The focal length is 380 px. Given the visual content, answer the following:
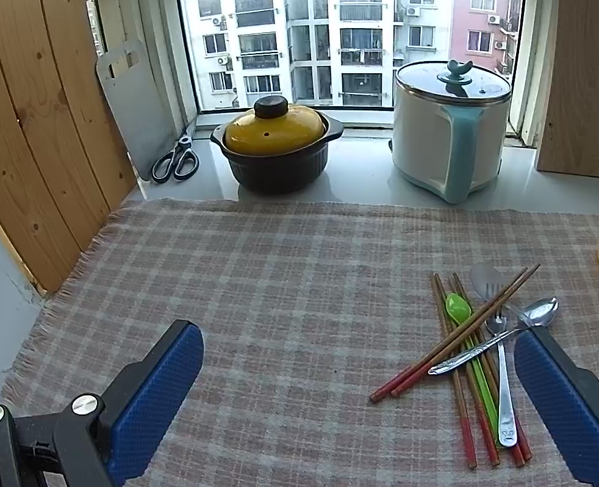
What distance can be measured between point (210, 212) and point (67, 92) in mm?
285

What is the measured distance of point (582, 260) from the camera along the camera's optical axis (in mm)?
379

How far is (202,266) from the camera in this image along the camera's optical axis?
0.46 m

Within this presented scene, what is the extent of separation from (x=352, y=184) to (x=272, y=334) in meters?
0.27

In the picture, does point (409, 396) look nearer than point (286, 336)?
Yes

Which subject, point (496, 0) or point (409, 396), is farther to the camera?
point (496, 0)

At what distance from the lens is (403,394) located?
1.016 ft

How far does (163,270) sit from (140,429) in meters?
0.41

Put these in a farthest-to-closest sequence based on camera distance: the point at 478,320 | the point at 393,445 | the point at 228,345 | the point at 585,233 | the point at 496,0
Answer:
the point at 496,0
the point at 585,233
the point at 228,345
the point at 478,320
the point at 393,445

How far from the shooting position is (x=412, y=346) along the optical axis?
344 mm

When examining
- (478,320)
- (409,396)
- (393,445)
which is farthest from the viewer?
(478,320)

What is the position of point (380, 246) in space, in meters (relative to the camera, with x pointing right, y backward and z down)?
(0.098, -0.446, 0.004)

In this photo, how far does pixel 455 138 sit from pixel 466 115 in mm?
33

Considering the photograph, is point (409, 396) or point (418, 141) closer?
point (409, 396)

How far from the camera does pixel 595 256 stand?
37.8cm

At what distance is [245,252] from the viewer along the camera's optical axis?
1.533 ft

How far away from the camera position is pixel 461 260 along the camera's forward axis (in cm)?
41.3

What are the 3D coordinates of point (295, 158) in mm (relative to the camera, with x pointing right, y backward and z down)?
(-7, -498, -114)

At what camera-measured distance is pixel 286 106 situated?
1.695 feet

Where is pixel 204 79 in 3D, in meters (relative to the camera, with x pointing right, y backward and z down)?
(-0.206, -0.708, -0.332)

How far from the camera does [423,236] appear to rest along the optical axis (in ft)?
1.48

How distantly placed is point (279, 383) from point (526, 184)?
0.47 meters

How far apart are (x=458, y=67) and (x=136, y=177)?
55.3cm
